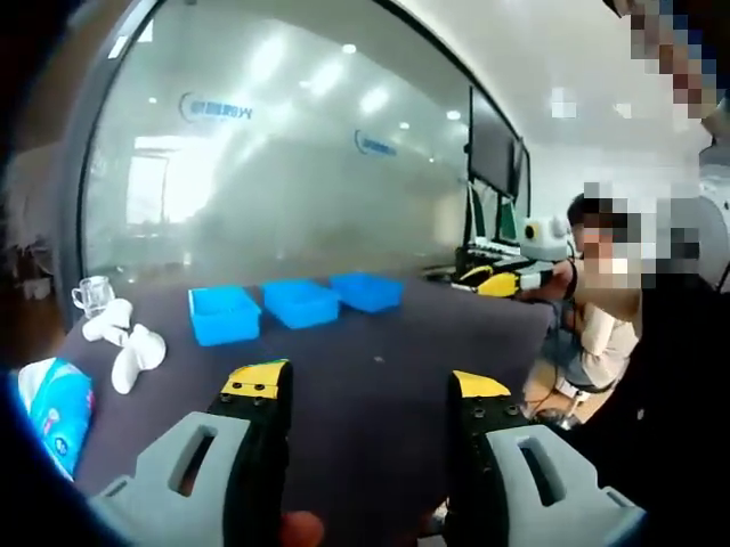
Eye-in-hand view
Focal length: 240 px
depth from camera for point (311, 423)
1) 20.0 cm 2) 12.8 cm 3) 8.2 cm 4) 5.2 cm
1

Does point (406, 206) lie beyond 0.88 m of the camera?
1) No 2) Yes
2

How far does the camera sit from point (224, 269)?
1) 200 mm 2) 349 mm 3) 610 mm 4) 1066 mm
3

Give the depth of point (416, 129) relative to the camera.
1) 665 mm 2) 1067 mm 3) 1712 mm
2

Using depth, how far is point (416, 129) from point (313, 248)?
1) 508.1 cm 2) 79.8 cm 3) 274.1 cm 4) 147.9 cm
2

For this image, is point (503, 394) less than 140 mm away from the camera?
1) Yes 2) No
1

